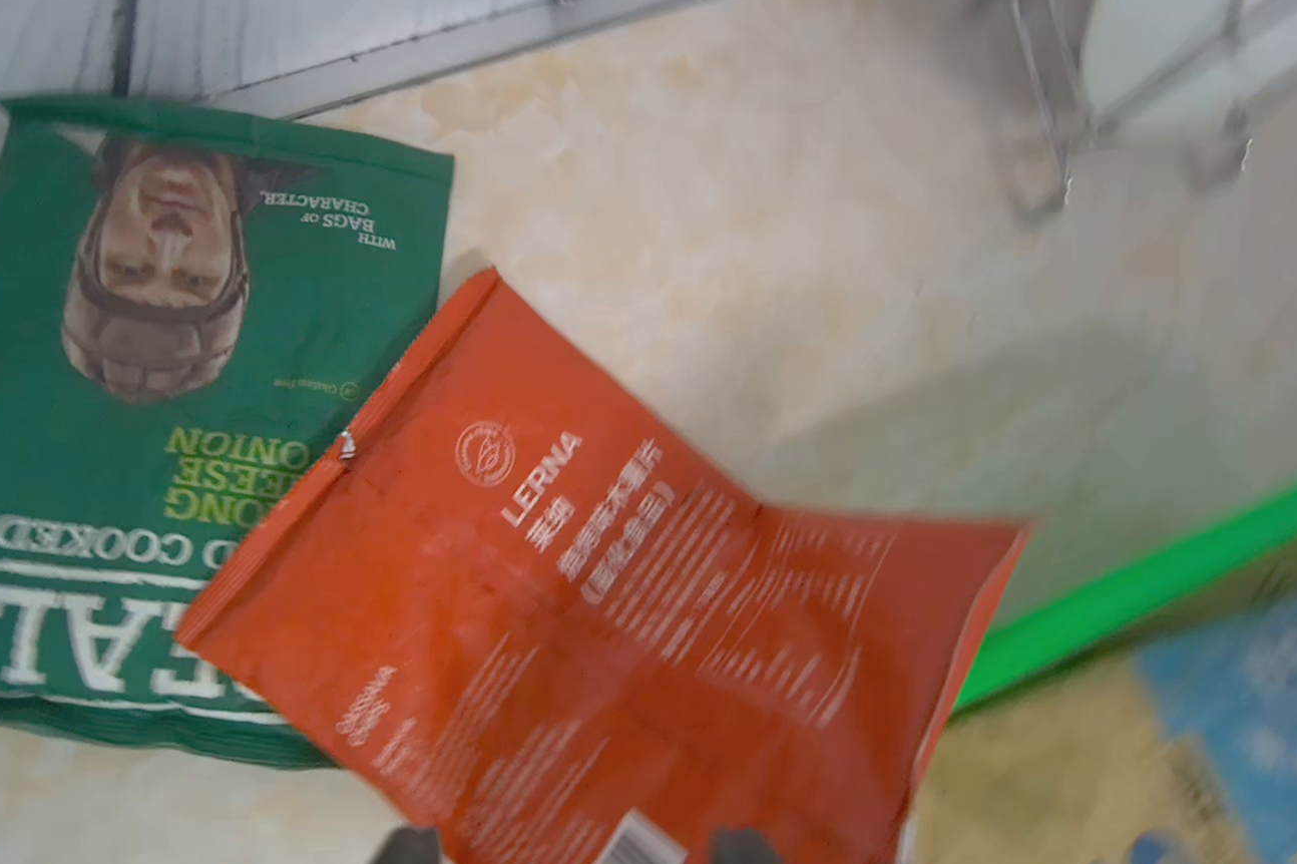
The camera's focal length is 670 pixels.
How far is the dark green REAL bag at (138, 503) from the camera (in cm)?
26.1
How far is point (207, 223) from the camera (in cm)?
29.1
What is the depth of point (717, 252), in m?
0.329
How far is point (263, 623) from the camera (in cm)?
26.3
